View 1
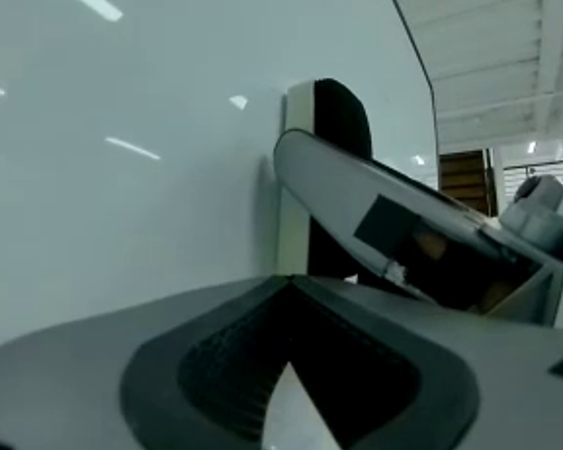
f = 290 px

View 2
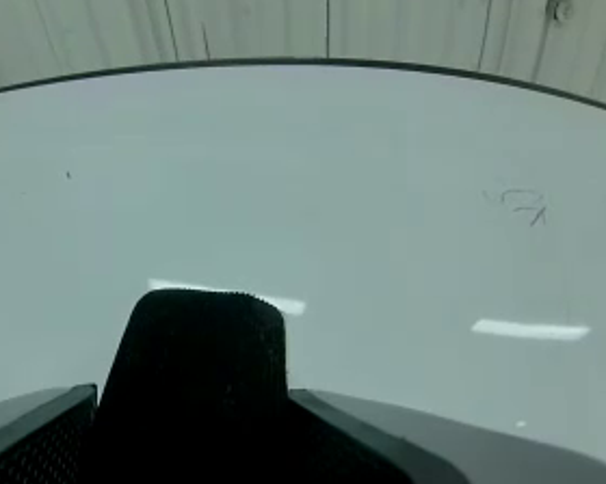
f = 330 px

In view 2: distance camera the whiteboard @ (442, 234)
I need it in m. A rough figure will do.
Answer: 0.2 meters
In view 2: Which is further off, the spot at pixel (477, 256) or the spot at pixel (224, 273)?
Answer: The spot at pixel (477, 256)
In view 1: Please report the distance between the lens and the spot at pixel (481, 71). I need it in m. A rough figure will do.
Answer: 2.2 meters
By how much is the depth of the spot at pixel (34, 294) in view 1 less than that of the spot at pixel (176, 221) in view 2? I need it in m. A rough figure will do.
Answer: 0.1 meters
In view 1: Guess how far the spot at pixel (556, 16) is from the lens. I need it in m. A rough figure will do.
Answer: 1.3 meters
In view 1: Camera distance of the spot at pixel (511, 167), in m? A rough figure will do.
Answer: 3.7 meters
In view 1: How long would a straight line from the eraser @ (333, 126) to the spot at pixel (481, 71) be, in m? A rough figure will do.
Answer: 3.1 meters
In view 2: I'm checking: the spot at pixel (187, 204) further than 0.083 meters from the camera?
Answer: Yep
